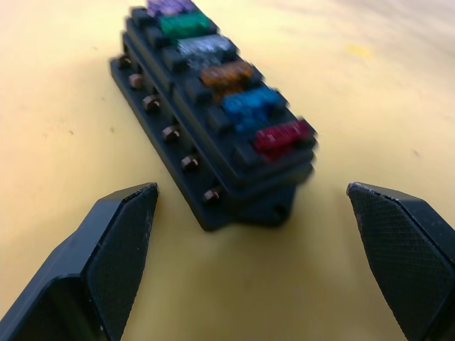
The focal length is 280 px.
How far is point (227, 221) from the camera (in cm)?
9.7
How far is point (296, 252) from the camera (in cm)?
9.9
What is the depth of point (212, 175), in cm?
9.5
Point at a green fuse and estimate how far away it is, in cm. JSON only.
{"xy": [188, 25], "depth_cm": 11.0}
